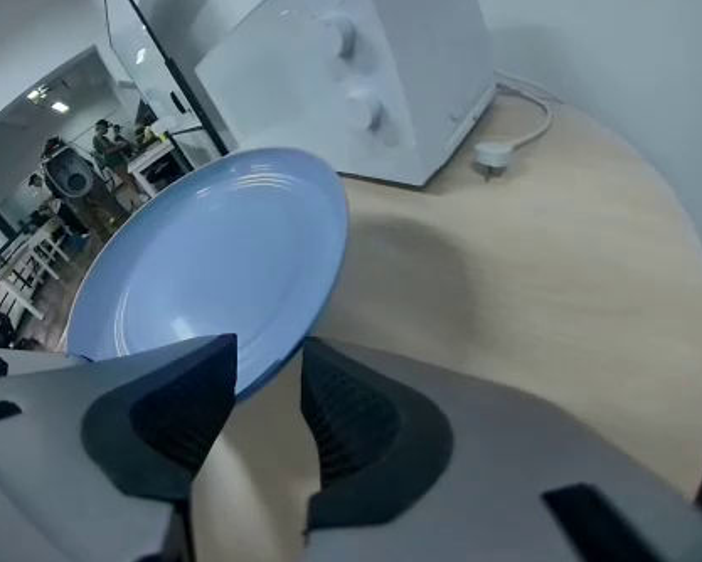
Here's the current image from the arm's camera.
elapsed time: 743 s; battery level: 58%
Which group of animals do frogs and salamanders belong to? Amphibians
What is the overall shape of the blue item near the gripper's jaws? Round and nearly flat
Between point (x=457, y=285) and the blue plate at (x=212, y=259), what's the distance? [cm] 18.9 centimetres
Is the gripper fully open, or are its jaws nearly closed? The gripper's jaws are nearly closed.
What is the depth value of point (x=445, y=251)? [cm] 23.5 centimetres
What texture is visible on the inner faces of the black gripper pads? A fine, ridged grid texture
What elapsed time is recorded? 743 s
